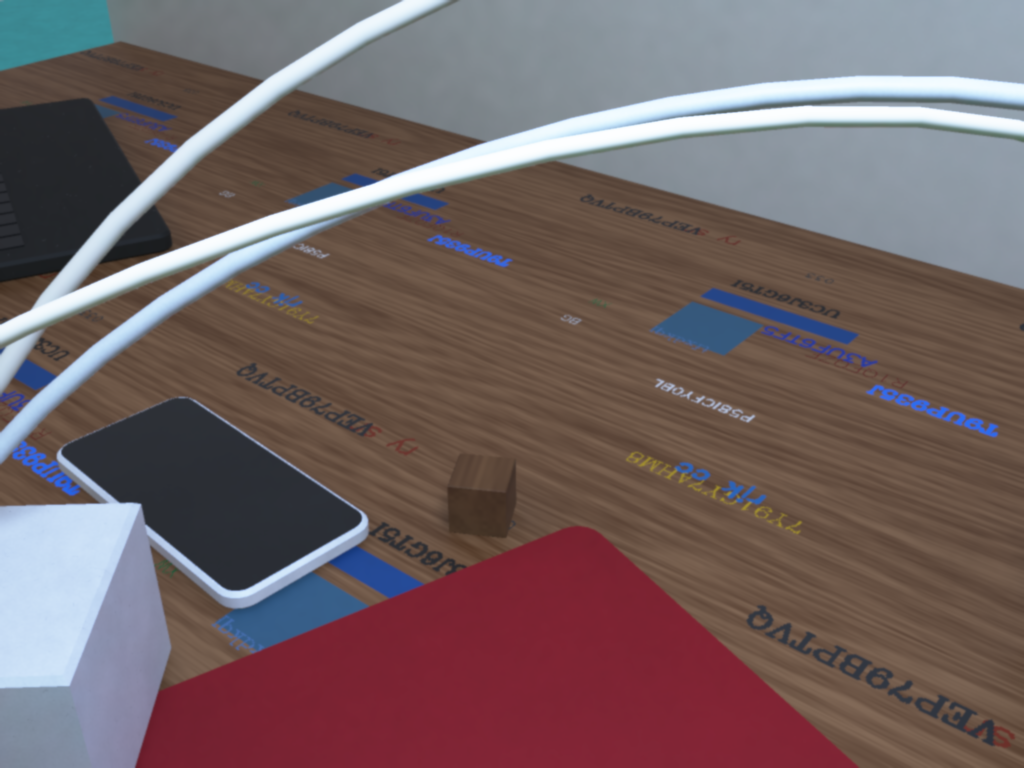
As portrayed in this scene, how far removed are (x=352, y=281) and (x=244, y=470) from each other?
0.20 meters

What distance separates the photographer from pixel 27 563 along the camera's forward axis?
35.4 cm

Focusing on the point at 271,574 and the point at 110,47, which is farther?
the point at 110,47

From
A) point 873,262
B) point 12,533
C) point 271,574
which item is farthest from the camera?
point 873,262

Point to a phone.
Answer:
(215,500)

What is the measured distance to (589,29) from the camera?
2.539 feet

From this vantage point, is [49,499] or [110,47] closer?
[49,499]

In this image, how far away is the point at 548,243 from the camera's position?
2.348 feet

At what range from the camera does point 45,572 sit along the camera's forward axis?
0.35 metres

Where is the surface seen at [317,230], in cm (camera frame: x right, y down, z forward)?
(-5.3, -4.2, 32.2)

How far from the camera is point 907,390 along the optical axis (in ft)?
1.86

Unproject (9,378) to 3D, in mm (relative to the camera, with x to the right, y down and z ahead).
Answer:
(-143, -2, 333)

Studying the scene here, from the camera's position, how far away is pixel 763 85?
11.62 inches

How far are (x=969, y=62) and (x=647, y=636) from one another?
38.7cm

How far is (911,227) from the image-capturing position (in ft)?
2.25

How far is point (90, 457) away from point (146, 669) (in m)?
0.15

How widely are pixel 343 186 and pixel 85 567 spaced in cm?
48.5

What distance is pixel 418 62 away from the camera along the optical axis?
0.89 metres
